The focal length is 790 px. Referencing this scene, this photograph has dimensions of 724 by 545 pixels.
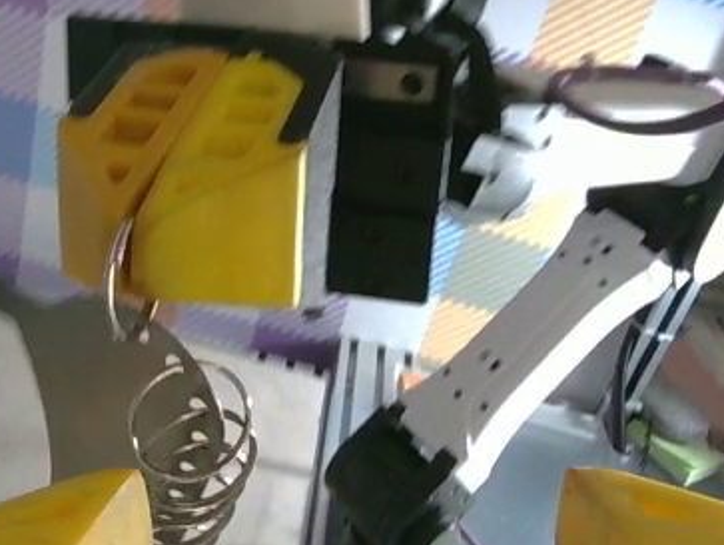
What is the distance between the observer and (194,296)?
13.8 centimetres

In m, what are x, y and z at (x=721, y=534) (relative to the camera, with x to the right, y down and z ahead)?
(0.034, 0.024, 0.075)

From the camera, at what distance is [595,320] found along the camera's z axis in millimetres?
493

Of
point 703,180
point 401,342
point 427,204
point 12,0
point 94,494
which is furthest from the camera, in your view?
point 401,342

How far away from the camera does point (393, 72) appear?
199 mm

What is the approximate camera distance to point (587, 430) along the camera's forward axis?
83.0 cm

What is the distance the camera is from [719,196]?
0.470 m

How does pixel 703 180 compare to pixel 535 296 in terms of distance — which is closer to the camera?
pixel 703 180

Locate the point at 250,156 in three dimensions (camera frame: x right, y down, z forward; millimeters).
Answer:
(-21, -21, 143)

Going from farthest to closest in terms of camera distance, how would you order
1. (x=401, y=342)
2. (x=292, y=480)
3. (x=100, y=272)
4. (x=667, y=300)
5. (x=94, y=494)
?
(x=401, y=342) > (x=667, y=300) > (x=292, y=480) > (x=100, y=272) > (x=94, y=494)

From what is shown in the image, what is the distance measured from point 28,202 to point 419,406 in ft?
1.666

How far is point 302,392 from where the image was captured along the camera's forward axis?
754mm

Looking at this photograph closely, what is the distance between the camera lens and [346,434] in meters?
0.722

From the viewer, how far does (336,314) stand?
84.3 centimetres

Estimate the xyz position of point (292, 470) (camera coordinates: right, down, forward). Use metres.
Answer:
(-0.058, 0.163, 0.663)

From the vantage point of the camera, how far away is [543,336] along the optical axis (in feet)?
1.618

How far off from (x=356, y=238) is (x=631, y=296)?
33.6cm

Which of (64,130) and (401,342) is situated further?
(401,342)

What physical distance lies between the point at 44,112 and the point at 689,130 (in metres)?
0.600

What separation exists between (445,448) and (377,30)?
0.303 metres

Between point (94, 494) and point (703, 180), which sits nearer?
point (94, 494)

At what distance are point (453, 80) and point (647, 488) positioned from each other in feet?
0.448

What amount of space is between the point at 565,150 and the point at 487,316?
0.485 m
